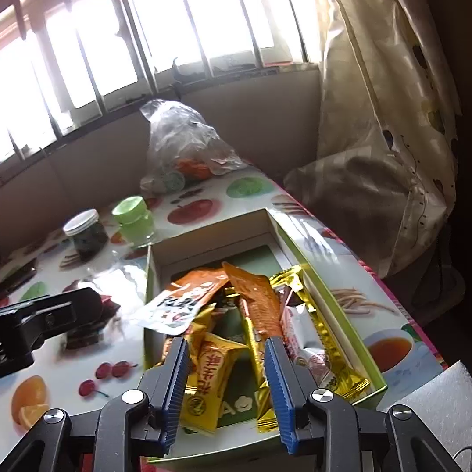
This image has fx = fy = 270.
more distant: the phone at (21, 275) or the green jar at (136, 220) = phone
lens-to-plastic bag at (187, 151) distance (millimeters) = 488
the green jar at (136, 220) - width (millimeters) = 54
